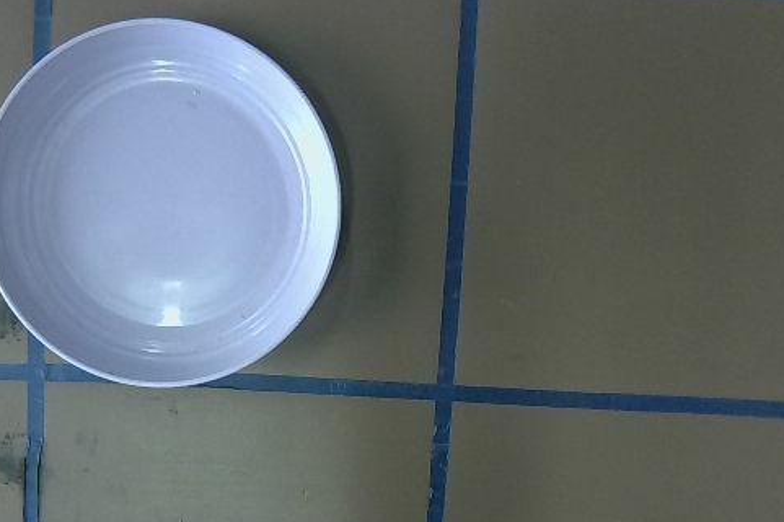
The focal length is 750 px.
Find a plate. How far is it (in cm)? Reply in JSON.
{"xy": [157, 203], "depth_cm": 43.2}
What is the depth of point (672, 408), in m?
0.44
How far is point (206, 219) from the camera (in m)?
0.43
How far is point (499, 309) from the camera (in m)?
0.44
